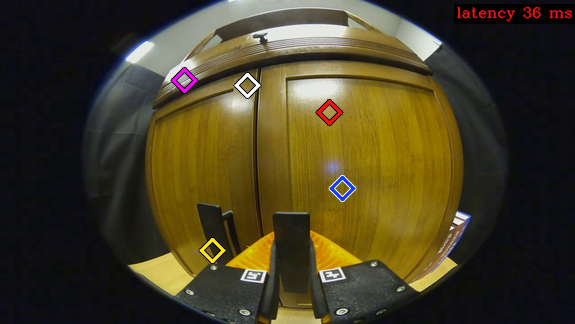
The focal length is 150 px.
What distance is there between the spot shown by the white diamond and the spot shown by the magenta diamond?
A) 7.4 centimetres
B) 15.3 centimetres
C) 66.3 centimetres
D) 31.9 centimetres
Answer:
B
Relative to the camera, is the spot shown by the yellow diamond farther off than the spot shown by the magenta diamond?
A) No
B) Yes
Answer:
A
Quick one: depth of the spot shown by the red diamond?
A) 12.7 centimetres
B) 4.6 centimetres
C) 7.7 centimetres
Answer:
A
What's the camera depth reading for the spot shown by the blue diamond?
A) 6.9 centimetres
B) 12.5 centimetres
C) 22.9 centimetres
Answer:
B
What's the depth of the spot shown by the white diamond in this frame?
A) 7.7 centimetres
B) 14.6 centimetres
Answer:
B
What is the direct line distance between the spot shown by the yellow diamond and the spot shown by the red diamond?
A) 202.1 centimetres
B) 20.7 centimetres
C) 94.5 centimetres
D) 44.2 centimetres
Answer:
B
